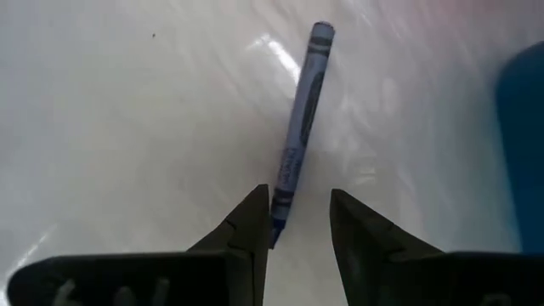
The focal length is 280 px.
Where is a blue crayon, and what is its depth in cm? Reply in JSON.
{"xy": [299, 127], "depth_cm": 10.7}
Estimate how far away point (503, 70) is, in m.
0.11
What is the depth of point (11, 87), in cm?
10.4
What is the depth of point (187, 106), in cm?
10.6
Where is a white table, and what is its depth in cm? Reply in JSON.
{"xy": [127, 127], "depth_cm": 10.6}
